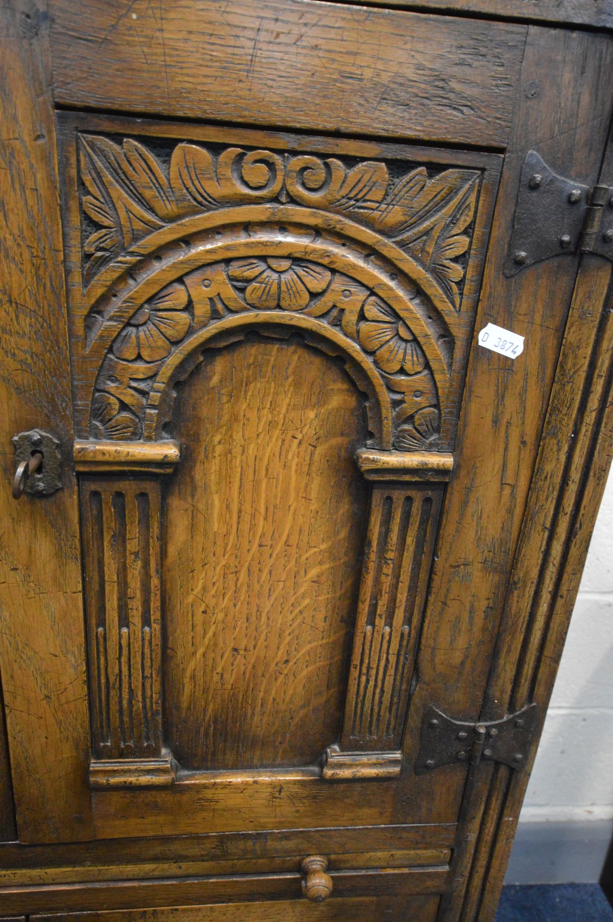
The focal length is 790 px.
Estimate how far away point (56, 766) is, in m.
0.647
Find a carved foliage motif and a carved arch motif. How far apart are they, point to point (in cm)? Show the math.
Carved foliage motif: pixel (272, 176), depth ≈ 53.0 cm
Carved arch motif: pixel (276, 282), depth ≈ 55.2 cm
Offset in the image plane ≈ 6.6 cm
Depth offset = 55.2 - 53.0 = 2.2 cm
Total distance = √(offset in the image plane² + depth offset²) = √(6.6² + 2.2²) = 7.0 cm
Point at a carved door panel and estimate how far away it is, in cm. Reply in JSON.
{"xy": [263, 457], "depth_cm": 59.6}
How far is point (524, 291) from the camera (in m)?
0.569
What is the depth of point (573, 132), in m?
0.536
